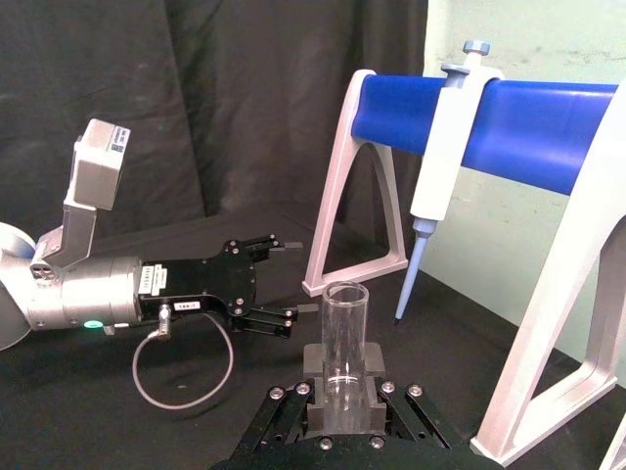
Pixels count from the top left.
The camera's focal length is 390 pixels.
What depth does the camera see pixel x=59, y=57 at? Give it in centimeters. 55.5 centimeters.
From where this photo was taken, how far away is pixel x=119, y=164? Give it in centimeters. 22.6 centimeters.
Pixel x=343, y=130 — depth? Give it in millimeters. 453 millimeters.
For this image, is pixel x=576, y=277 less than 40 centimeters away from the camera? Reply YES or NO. YES.
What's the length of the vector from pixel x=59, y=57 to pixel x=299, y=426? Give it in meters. 0.648 meters.
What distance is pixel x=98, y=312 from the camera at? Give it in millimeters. 302 millimeters.
